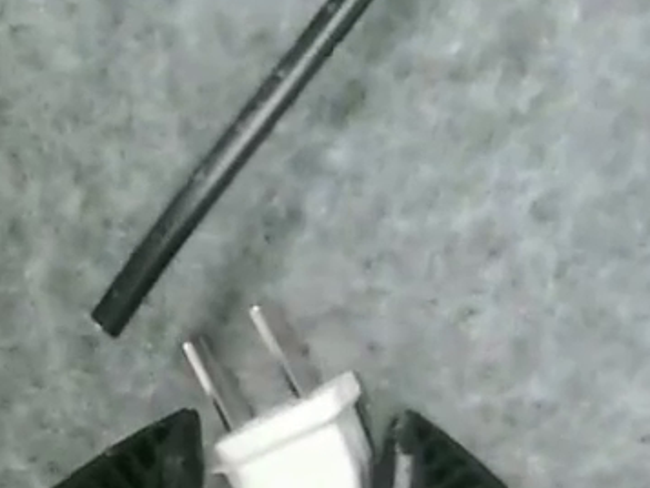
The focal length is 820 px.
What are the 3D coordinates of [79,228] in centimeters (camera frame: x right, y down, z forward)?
(-3.8, -0.2, 12.5)

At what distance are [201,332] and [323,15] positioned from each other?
0.164 feet

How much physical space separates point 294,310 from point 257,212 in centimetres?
1.6

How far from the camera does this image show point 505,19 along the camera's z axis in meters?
0.11

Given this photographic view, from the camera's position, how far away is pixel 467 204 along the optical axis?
11.4cm

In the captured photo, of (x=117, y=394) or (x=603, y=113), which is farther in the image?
(x=117, y=394)

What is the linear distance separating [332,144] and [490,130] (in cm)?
2.1

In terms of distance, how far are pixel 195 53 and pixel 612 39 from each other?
0.179ft

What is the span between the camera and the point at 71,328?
5.08 inches

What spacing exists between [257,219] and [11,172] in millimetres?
40

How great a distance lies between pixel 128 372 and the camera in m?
0.13

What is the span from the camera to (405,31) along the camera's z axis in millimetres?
110

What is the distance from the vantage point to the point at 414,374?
12.1cm

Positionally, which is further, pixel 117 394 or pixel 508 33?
pixel 117 394

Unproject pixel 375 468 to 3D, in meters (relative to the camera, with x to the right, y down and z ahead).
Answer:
(0.007, 0.033, 0.120)

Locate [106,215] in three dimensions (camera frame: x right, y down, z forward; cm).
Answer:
(-3.3, -0.4, 12.3)

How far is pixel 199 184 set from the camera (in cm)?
11.3

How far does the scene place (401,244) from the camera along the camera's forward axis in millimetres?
117

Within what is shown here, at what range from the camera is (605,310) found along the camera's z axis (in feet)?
0.37

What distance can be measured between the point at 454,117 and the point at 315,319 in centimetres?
3.5

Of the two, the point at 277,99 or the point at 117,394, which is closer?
the point at 277,99
